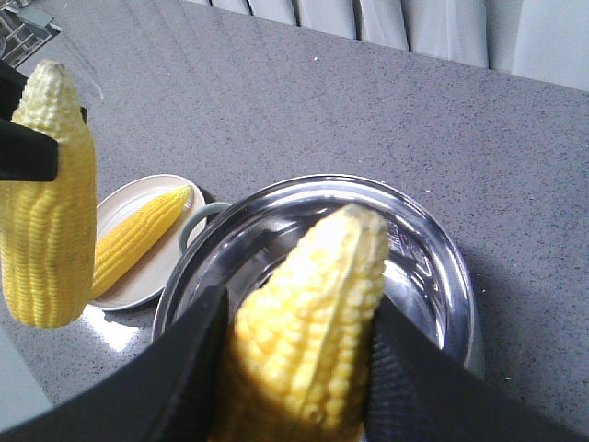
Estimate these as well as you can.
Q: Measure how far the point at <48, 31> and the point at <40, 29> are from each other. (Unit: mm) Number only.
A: 49
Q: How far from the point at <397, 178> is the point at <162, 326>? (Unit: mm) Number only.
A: 311
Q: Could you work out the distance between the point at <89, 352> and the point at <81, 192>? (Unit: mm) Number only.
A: 358
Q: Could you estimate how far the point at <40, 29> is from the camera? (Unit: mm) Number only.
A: 1152
